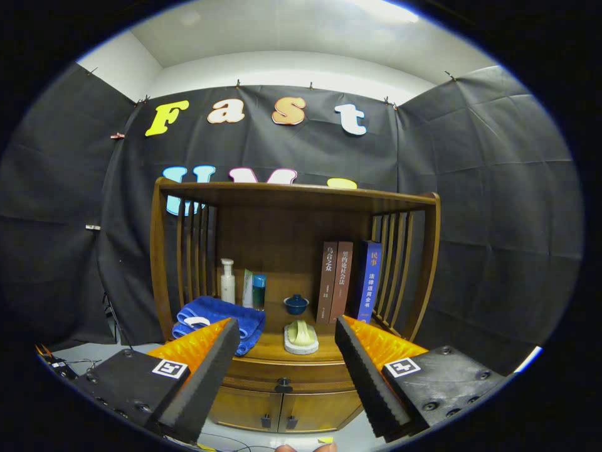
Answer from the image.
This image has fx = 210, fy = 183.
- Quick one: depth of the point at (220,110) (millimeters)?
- 1011 mm
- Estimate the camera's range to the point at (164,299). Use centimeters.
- 32.5 cm
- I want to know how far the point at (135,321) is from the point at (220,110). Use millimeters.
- 1649 mm
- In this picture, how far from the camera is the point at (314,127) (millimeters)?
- 1075 mm
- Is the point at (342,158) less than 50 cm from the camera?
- no
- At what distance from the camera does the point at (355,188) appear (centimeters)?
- 107.2 cm
